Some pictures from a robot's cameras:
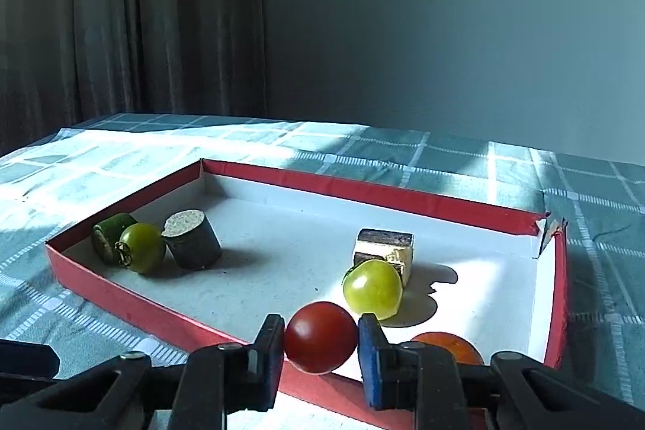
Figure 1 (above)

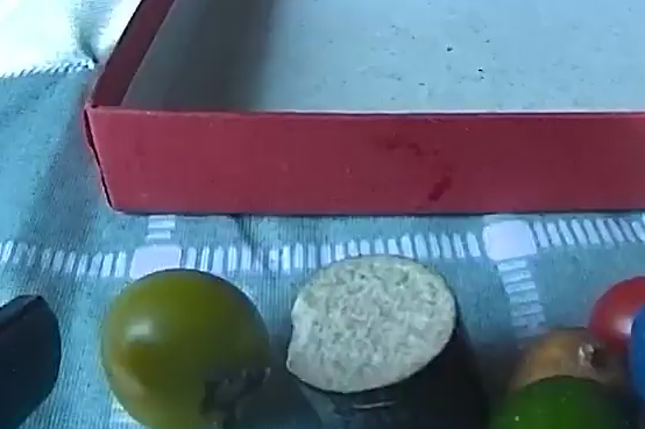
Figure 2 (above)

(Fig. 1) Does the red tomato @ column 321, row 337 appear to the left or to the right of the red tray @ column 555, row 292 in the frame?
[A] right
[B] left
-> [B]
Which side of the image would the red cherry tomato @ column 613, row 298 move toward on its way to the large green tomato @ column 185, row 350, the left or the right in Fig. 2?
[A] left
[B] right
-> [A]
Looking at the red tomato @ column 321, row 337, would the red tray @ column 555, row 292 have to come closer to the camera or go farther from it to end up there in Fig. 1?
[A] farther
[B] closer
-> [B]
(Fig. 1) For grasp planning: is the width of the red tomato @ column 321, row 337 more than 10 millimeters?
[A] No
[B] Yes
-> [B]
